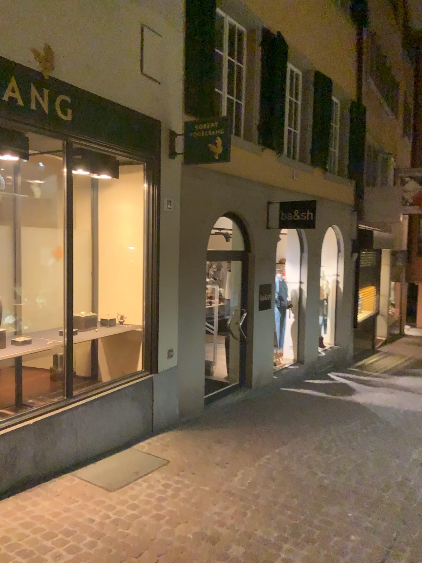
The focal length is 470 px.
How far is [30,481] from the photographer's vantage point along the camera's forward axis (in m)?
3.62

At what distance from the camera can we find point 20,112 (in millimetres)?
3441

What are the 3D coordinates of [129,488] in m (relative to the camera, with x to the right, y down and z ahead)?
(-0.63, 1.67, 3.66)

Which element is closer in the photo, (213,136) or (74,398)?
(74,398)

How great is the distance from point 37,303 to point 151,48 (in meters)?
2.80

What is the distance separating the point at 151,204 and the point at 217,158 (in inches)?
33.5

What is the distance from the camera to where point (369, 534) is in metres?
3.25

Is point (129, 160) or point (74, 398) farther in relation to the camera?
point (129, 160)

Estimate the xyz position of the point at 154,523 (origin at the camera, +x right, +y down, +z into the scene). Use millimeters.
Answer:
(-381, 1680, 3164)

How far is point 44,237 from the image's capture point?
15.1 feet

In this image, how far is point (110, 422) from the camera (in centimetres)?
448

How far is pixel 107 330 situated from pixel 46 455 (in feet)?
4.42

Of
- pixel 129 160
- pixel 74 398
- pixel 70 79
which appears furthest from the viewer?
pixel 129 160

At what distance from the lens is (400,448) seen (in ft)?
16.3

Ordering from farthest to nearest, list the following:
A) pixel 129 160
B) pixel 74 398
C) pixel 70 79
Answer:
pixel 129 160, pixel 74 398, pixel 70 79

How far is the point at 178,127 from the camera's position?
499 cm

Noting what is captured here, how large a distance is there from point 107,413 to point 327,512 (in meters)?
2.14

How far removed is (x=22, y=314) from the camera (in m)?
4.43

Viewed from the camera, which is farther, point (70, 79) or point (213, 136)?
point (213, 136)

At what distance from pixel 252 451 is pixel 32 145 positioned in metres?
3.45

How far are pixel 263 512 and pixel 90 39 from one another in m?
4.03

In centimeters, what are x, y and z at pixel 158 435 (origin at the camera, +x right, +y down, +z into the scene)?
(-55, 170, 496)

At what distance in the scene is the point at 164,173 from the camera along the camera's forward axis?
4.95 m
